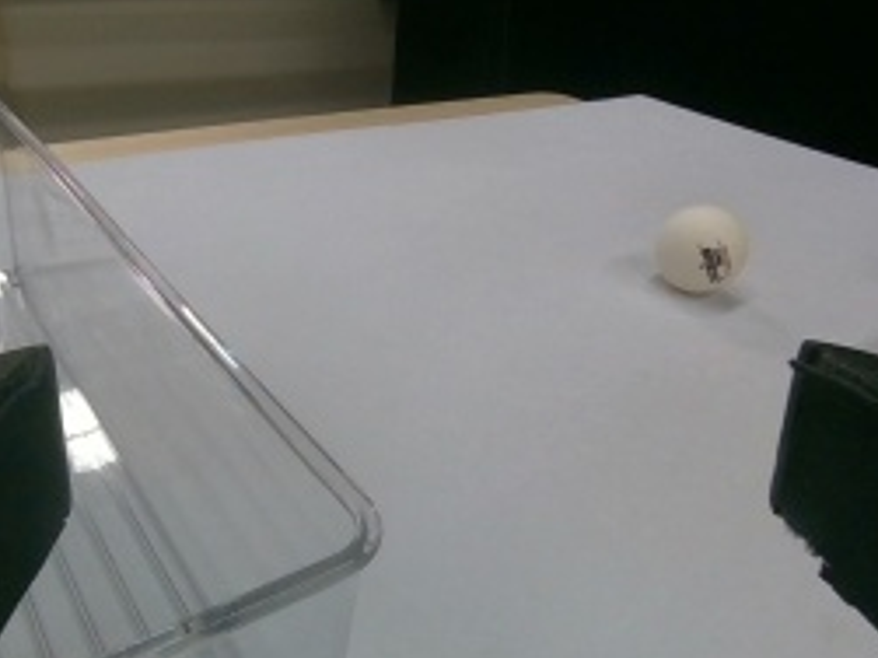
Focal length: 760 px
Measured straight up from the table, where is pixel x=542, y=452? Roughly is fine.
0 in
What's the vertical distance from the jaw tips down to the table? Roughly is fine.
4 in
